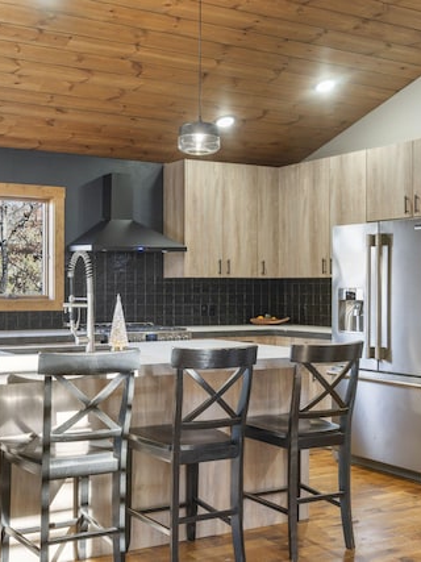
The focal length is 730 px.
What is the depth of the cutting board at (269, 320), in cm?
667.2
